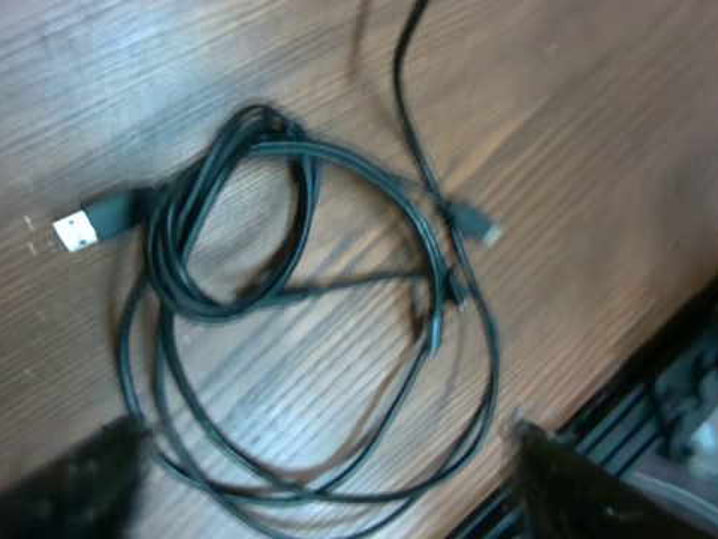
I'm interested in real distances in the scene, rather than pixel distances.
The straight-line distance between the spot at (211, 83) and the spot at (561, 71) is 8.2 in.
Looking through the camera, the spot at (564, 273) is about 12.7 in away.
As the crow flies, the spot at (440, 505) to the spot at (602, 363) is 6.1 in.
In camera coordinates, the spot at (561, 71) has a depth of 11.6 in.
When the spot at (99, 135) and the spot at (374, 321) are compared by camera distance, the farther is the spot at (374, 321).
